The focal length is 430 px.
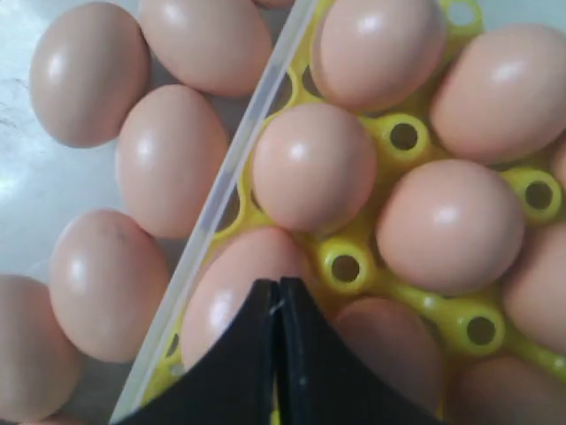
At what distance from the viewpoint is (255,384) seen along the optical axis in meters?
0.070

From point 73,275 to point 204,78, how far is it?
85 mm

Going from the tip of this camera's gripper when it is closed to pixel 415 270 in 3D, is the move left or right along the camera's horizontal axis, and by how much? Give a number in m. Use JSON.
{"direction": "right", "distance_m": 0.038}

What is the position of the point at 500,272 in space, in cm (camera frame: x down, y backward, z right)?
(2.1, -11.9, 5.9)

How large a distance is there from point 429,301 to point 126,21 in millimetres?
144

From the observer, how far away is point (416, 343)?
0.119m

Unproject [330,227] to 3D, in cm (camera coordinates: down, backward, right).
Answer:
(1.0, -13.0, 1.4)

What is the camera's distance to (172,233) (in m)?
0.160

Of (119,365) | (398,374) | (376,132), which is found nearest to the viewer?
(398,374)

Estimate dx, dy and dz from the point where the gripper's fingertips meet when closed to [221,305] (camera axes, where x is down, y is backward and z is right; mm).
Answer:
(-1, 0, -16)

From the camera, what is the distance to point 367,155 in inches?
4.96

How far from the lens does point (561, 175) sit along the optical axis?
0.133m

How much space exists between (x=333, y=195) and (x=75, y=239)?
3.85 inches

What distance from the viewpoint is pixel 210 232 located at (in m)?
0.146

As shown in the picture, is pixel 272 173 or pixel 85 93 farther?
pixel 85 93

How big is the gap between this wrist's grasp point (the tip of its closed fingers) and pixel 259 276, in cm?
1.1

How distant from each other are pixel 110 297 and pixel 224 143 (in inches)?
2.66

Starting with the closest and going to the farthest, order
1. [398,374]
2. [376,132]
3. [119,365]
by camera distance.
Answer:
1. [398,374]
2. [376,132]
3. [119,365]

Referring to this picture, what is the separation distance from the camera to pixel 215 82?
16.1 centimetres

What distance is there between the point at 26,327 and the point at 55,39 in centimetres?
10.3

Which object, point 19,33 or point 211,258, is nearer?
point 211,258

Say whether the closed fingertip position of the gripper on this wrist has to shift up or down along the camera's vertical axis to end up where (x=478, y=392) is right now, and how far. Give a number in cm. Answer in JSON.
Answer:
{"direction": "down", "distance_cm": 2.3}

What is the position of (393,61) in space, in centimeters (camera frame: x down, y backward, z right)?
(-3.7, -12.3, 3.1)

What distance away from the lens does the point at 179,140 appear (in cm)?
15.4

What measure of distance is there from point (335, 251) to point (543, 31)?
85 mm

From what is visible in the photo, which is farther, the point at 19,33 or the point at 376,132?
the point at 19,33

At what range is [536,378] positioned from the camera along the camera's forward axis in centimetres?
12.2
